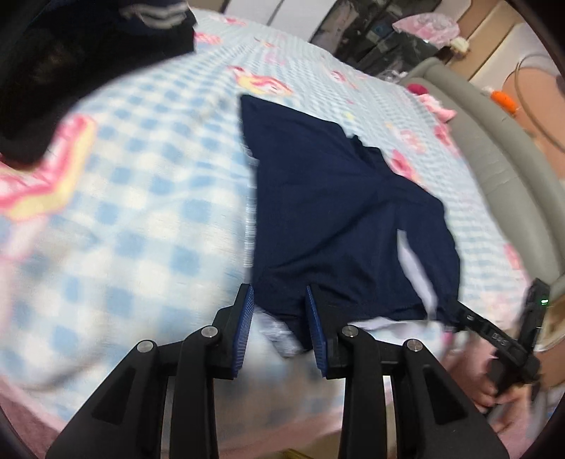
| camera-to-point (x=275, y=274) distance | 12cm |
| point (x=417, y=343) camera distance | 6cm |
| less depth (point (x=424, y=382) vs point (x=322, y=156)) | point (x=424, y=382) |
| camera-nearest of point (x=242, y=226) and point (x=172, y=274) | point (x=172, y=274) |
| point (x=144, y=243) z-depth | 9cm |
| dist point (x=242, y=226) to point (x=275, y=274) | 3cm |
